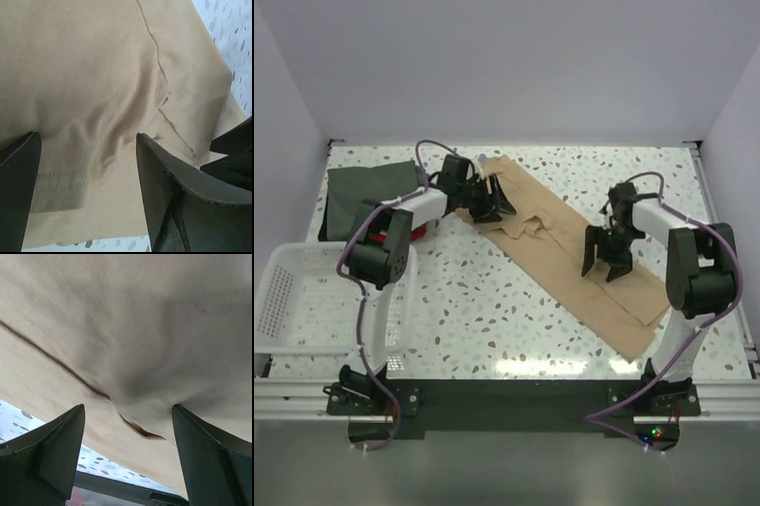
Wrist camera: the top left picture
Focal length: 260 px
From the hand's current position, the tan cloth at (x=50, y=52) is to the left.
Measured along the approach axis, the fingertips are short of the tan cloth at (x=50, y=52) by 1.2 inches.
